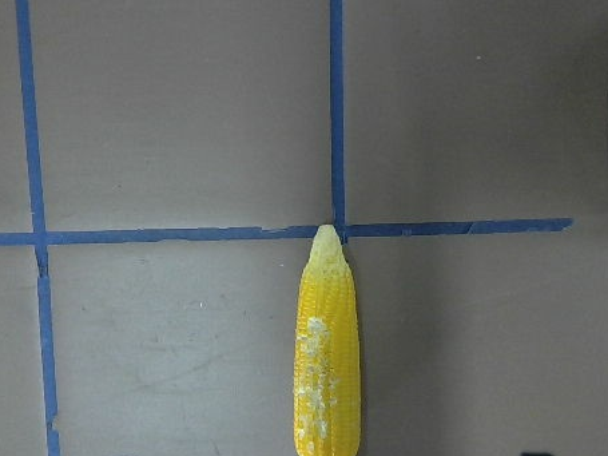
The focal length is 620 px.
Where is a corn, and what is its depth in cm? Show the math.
Position in the image: (328, 383)
Edges: (295, 345), (358, 345)
Size in pixels = 358 - 295 = 63 px
True size ≈ 5.0 cm
Depth = focal length * true size / size in pixels = 620 * 5.0 / 63 = 49.2 cm
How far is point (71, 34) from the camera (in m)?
0.469
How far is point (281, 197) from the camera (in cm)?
48.6
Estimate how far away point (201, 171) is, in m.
0.483
